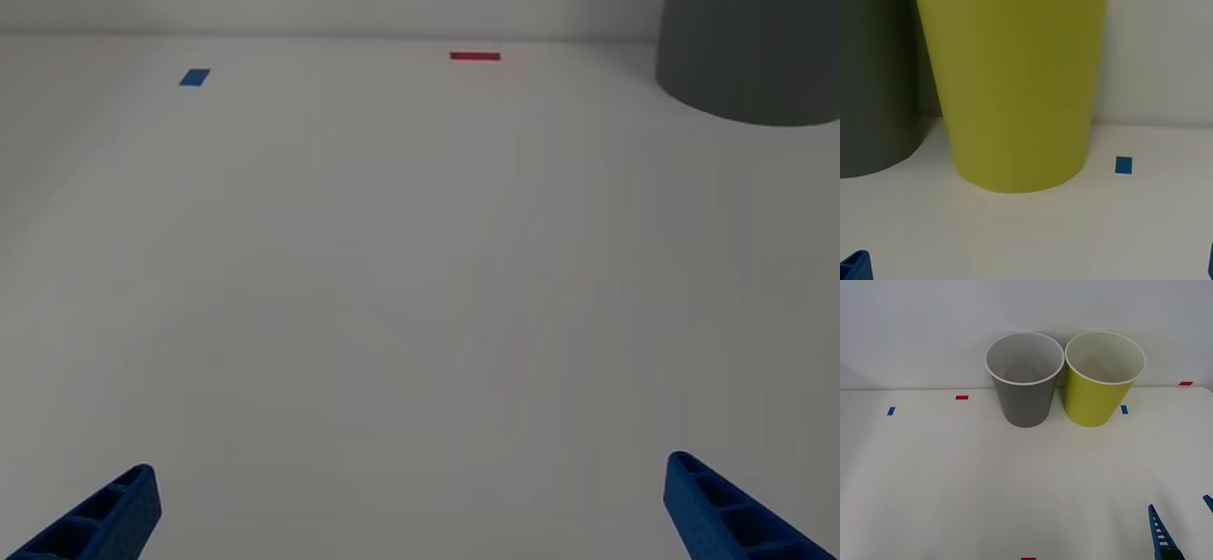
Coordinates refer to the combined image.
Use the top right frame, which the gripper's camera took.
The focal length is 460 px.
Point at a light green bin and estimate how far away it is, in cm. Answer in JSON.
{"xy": [1013, 81], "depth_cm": 41.8}
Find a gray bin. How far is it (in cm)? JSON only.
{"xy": [840, 81], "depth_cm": 45.4}
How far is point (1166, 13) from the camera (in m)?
0.554
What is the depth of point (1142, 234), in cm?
42.6
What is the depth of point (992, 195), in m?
0.483
